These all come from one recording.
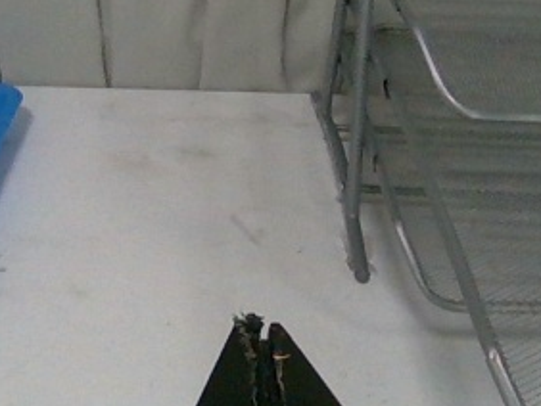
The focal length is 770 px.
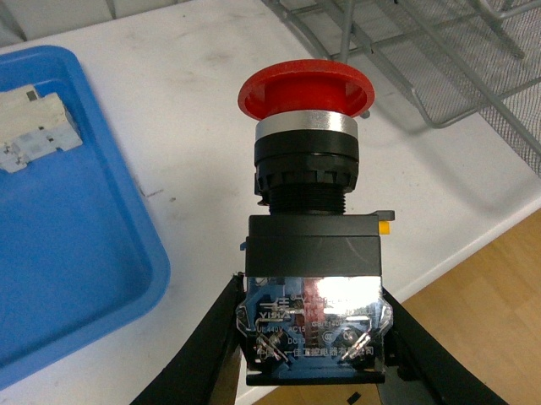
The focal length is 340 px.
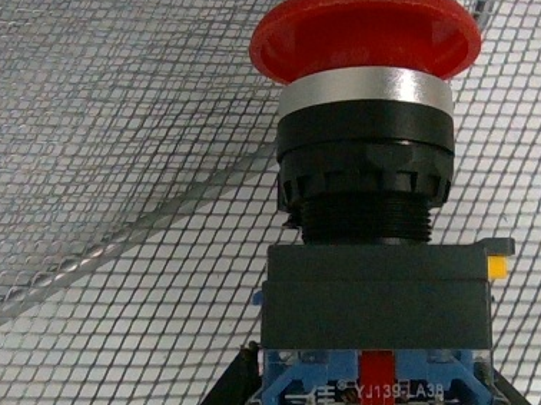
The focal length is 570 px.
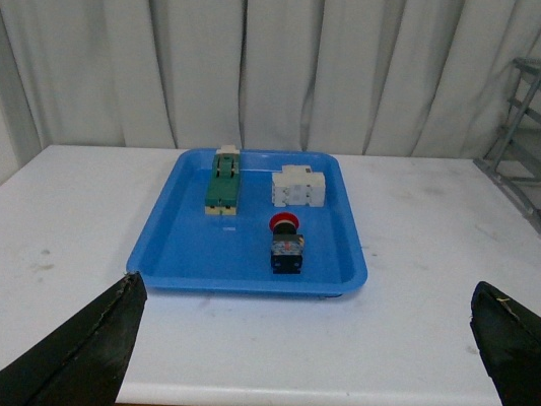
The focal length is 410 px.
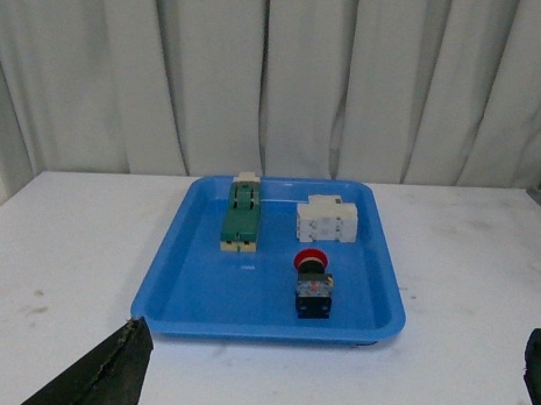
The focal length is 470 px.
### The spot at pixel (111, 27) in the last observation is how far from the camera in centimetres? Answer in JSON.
{"estimate_cm": 62.8}

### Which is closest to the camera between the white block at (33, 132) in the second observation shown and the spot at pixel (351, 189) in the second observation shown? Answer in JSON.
{"estimate": "spot at pixel (351, 189) in the second observation shown"}

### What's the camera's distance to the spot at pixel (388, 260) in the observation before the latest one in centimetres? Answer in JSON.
{"estimate_cm": 51.2}

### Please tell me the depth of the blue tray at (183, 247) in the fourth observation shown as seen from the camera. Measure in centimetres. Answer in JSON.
{"estimate_cm": 51.9}

